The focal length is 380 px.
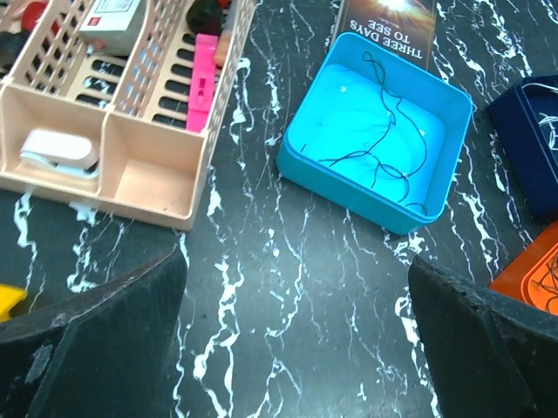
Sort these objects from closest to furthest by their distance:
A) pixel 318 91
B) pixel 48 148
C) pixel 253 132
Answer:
1. pixel 48 148
2. pixel 253 132
3. pixel 318 91

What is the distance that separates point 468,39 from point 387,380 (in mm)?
505

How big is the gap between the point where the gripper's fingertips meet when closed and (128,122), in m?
0.242

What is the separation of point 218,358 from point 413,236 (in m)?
0.253

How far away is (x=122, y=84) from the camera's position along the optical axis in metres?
0.333

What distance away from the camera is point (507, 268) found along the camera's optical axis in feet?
1.431

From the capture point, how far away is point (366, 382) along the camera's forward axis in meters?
0.371

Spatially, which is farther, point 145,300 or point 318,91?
point 318,91

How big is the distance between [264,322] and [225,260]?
0.073 m

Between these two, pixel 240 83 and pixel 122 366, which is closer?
pixel 122 366

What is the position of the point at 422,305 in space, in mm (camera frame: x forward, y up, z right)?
(127, -33, 50)

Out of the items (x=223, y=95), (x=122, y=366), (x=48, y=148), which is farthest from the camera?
(x=223, y=95)

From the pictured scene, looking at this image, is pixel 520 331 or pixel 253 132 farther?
pixel 253 132

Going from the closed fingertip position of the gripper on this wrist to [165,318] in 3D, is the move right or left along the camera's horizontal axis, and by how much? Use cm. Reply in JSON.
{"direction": "left", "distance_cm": 4.4}

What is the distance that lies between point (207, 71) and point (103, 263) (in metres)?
0.236

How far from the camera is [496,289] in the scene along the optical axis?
41.4 cm

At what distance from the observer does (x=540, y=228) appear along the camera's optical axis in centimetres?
47.1

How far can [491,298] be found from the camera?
91 mm

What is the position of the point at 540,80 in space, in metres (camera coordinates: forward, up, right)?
(0.490, 0.175, 0.357)

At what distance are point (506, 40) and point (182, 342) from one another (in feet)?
2.093

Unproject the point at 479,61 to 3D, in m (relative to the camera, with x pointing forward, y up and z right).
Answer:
(0.549, 0.223, 0.301)

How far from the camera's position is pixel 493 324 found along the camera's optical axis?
8.0 cm

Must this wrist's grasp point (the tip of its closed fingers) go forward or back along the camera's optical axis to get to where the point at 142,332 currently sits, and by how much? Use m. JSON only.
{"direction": "back", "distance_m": 0.039}

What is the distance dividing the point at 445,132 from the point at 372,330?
0.278 metres

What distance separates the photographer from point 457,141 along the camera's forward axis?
0.434 metres

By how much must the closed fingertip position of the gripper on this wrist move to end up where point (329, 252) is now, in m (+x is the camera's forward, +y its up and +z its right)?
(0.260, -0.028, 0.049)

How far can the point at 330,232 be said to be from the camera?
1.367 ft
